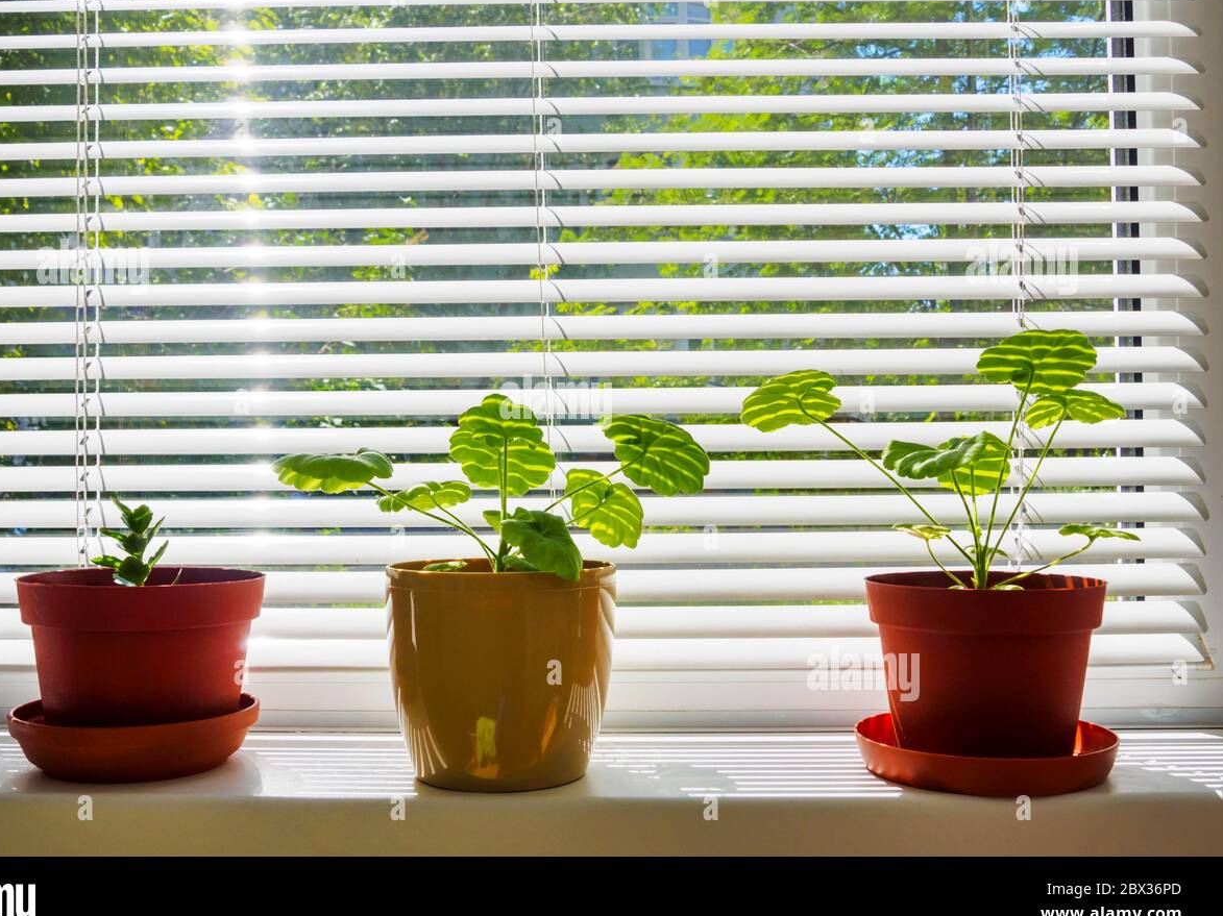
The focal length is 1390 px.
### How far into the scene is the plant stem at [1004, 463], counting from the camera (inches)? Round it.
29 inches

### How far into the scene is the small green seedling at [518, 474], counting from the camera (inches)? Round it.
30 inches

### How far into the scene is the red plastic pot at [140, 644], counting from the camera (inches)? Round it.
28 inches

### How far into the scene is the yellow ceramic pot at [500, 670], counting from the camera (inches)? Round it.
27 inches

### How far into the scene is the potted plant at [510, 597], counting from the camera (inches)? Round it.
27 inches

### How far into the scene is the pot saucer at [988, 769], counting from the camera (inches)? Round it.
27 inches

